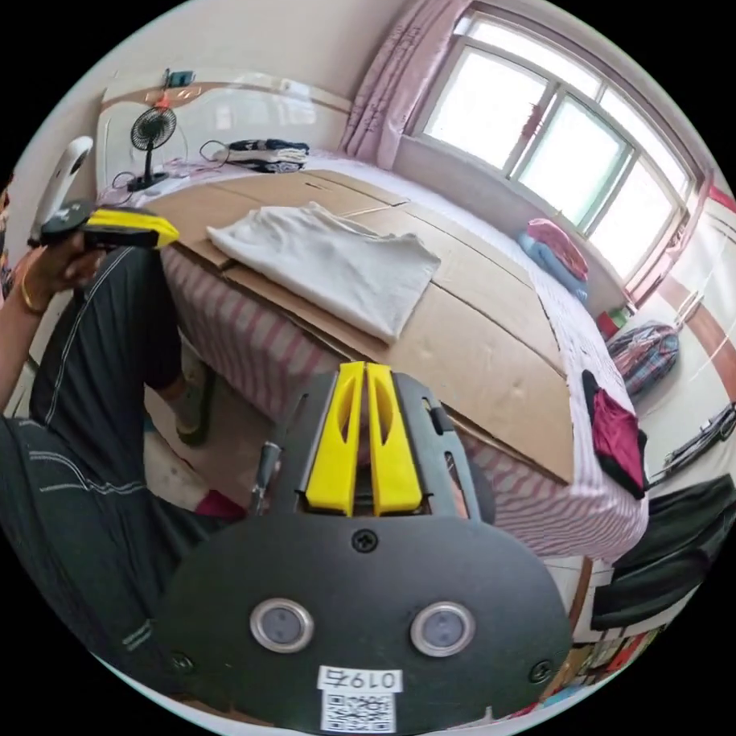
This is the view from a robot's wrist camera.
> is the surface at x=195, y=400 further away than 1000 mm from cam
no
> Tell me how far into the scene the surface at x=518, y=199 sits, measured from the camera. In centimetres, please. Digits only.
162.5
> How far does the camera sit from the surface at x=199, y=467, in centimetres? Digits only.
69.4
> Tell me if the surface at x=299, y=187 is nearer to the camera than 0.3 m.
no
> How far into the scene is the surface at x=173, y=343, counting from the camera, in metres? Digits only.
0.504
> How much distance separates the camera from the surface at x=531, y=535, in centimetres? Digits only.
40.6
